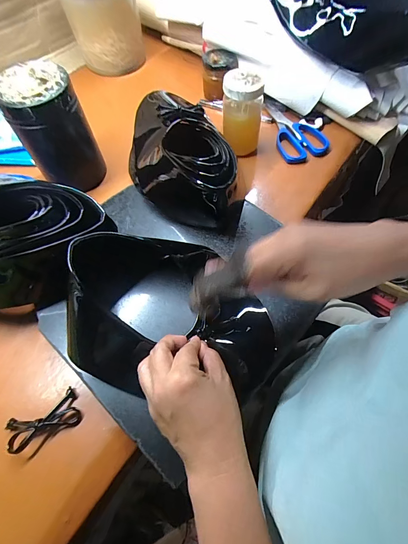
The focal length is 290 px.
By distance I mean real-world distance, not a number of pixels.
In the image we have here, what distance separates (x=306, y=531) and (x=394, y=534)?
0.189ft

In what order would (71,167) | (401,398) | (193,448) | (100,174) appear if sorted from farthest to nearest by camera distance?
1. (100,174)
2. (71,167)
3. (193,448)
4. (401,398)

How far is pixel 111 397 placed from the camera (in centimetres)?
31.2

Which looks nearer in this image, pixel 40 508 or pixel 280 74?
pixel 40 508

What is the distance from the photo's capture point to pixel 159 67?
0.668 m

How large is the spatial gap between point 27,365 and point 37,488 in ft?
0.419

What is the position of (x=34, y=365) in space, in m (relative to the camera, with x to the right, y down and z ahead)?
(-0.198, 0.111, 0.355)

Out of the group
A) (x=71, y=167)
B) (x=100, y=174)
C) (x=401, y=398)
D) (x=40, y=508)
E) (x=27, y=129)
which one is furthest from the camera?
(x=100, y=174)

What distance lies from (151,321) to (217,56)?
1.560ft

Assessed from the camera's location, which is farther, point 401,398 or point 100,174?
point 100,174

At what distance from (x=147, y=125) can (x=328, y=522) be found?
52.5cm

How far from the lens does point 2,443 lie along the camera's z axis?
0.314m

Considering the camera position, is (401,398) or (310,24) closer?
(401,398)

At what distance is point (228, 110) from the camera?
1.502 feet

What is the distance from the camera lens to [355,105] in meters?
0.500

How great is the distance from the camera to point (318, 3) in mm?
459

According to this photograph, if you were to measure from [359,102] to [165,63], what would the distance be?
43.3cm

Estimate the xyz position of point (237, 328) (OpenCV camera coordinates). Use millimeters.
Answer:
(40, 65, 335)

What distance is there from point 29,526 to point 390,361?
359mm

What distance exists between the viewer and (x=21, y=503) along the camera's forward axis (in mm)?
292

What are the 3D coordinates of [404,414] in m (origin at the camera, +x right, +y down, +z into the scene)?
(0.133, 0.094, 0.185)

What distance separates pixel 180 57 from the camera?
671 mm

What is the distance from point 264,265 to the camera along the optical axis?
0.816ft
